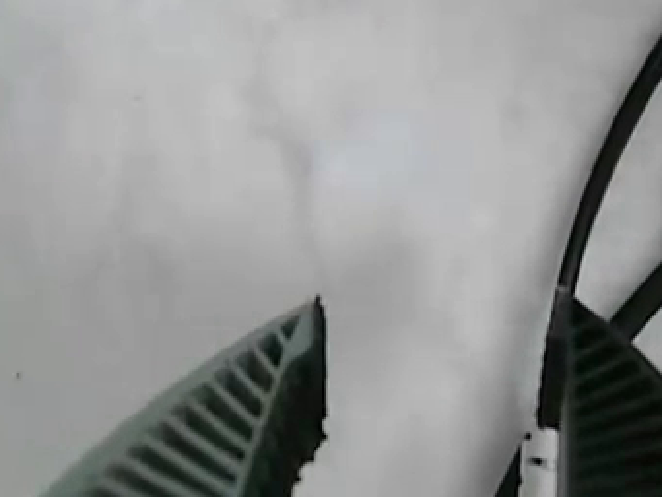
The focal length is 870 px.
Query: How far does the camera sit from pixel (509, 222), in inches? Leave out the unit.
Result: 6.2
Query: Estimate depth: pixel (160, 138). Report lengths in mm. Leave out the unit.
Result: 172
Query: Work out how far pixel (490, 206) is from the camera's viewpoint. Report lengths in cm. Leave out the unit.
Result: 15.8
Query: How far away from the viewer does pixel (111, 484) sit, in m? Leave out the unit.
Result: 0.094
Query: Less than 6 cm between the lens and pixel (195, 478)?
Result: No
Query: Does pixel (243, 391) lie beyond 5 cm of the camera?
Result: Yes
